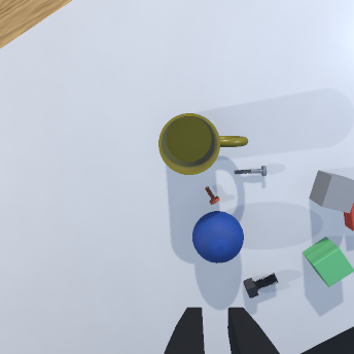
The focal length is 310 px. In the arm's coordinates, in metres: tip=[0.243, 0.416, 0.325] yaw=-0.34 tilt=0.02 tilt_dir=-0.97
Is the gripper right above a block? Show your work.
Block: pixel (334, 192)
Spot straight below the gripper: (196, 192)
Error right in the picture ~ 0.171 m
Error up in the picture ~ 0.009 m
Picture right, in the arm's axes = (cos(yaw), sin(yaw)) = (cos(-0.34), sin(-0.34)) = (0.943, -0.333)
Picture up, in the arm's axes = (-sin(yaw), cos(yaw)) = (0.333, 0.943)
Move = error right * picture right + error up * picture up = 0.171 * (0.943, -0.333) + 0.009 * (0.333, 0.943) = (0.164, -0.048) m
New position = tip + move = (0.243, 0.416) + (0.164, -0.048) = (0.407, 0.368) m
Length of the move = sqrt(0.164**2 + (-0.048)**2) = 0.171 m
Lined up (within 0.02 m)? 0.171 >= 0.02, so no
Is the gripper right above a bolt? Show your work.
Bolt: pixel (211, 195)
Spot straight below the gripper: (196, 192)
Error right in the picture ~ 0.020 m
Error up in the picture ~ -0.002 m
Picture right, in the arm's axes = (cos(yaw), sin(yaw)) = (cos(-0.34), sin(-0.34)) = (0.943, -0.333)
Picture up, in the arm's axes = (-sin(yaw), cos(yaw)) = (0.333, 0.943)
Move = error right * picture right + error up * picture up = 0.020 * (0.943, -0.333) + (-0.002) * (0.333, 0.943) = (0.018, -0.009) m
New position = tip + move = (0.243, 0.416) + (0.018, -0.009) = (0.261, 0.407) m
Length of the move = sqrt(0.018**2 + (-0.009)**2) = 0.02012 m
Lined up (within 0.02 m)? 0.02012 >= 0.02, so no
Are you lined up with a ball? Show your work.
Ball: pixel (217, 237)
Spot straight below the gripper: (196, 192)
Error right in the picture ~ 0.023 m
Error up in the picture ~ -0.039 m
Picture right, in the arm's axes = (cos(yaw), sin(yaw)) = (cos(-0.34), sin(-0.34)) = (0.943, -0.333)
Picture up, in the arm's axes = (-sin(yaw), cos(yaw)) = (0.333, 0.943)
Move = error right * picture right + error up * picture up = 0.023 * (0.943, -0.333) + (-0.039) * (0.333, 0.943) = (0.009, -0.044) m
New position = tip + move = (0.243, 0.416) + (0.009, -0.044) = (0.252, 0.372) m
Length of the move = sqrt(0.009**2 + (-0.044)**2) = 0.045 m
Lined up (within 0.02 m)? 0.045 >= 0.02, so no
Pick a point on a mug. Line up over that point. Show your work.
Mug: pixel (192, 143)
Spot straight below the gripper: (196, 192)
Error right in the picture ~ -0.005 m
Error up in the picture ~ 0.068 m
Picture right, in the arm's axes = (cos(yaw), sin(yaw)) = (cos(-0.34), sin(-0.34)) = (0.943, -0.333)
Picture up, in the arm's axes = (-sin(yaw), cos(yaw)) = (0.333, 0.943)
Move = error right * picture right + error up * picture up = -0.005 * (0.943, -0.333) + 0.068 * (0.333, 0.943) = (0.018, 0.066) m
New position = tip + move = (0.243, 0.416) + (0.018, 0.066) = (0.261, 0.482) m
Length of the move = sqrt(0.018**2 + 0.066**2) = 0.068 m
Lined up to begin with (within 0.02 m)? 0.068 >= 0.02, so no
